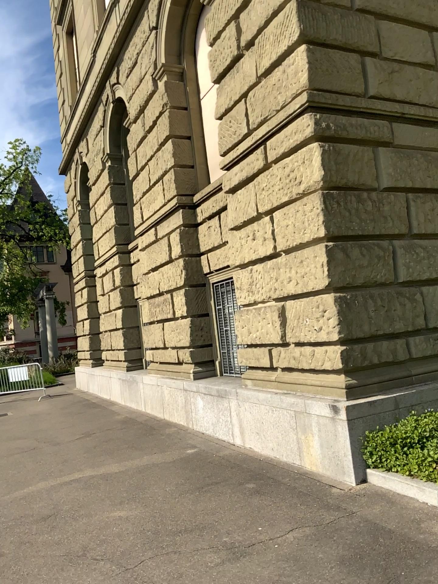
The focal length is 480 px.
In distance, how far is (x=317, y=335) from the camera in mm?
4742

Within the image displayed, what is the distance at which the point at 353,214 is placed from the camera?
488 centimetres

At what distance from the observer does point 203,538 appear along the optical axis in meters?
3.60

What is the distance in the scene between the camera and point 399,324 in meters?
4.82

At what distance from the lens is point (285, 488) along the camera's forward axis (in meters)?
4.40

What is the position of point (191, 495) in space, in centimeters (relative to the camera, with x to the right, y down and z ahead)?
(-24, 192, 443)

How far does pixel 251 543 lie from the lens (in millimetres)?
3436

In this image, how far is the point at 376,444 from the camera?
14.2 feet

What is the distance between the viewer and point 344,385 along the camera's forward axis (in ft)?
15.3

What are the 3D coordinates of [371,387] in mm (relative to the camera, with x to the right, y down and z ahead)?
(1484, 985, 4668)

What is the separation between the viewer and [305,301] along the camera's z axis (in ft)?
16.0

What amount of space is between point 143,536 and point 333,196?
348cm

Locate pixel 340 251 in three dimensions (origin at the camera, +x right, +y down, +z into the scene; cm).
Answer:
(121, -34, 480)

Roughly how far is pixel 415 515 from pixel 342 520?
54 centimetres

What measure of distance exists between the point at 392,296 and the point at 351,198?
1.07 meters
